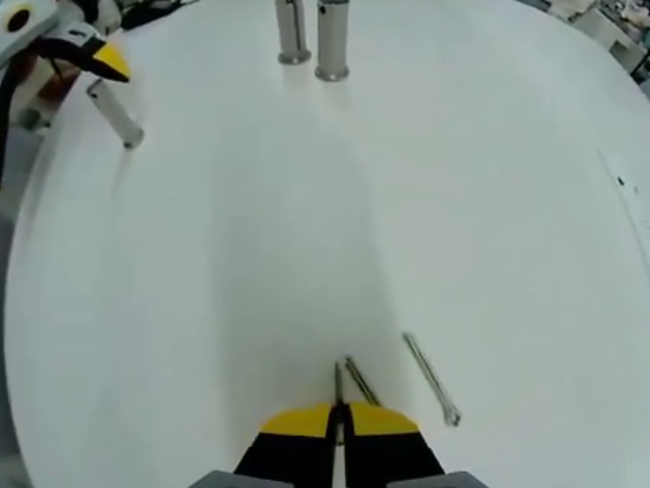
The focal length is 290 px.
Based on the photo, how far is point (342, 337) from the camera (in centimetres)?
12.6

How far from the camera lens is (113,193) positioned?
161 mm

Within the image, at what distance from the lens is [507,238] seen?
144 mm

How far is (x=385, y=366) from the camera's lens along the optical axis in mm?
121

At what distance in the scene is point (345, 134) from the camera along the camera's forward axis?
17.0 centimetres

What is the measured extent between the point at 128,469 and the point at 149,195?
165 millimetres

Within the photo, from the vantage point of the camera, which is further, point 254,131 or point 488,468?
point 254,131

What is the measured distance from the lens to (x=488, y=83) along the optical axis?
0.20 metres

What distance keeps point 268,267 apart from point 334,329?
0.142ft

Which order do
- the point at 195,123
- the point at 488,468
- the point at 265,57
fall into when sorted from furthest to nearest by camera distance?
the point at 265,57, the point at 195,123, the point at 488,468

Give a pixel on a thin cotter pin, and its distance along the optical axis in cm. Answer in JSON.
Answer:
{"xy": [337, 382], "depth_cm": 11.9}

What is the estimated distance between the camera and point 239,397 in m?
0.12

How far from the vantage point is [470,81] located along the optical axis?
198 mm

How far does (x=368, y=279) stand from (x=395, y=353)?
0.04 meters

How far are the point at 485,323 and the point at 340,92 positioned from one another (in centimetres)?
17.2

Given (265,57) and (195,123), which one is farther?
(265,57)

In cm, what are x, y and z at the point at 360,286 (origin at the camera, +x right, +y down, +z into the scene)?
(1.7, 2.0, 13.5)

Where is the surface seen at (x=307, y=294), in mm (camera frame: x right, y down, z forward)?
(-8, 23, 134)
